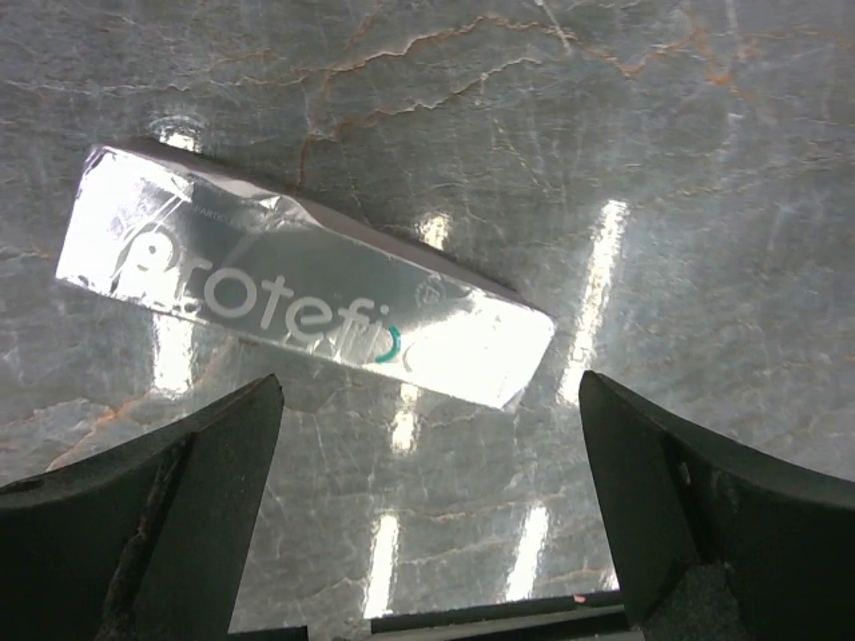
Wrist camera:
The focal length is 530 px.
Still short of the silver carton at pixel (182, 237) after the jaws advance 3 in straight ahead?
No
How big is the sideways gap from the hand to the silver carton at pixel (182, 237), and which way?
Left by 76 mm
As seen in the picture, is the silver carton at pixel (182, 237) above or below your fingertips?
Above
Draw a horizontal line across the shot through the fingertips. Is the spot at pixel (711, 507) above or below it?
Below
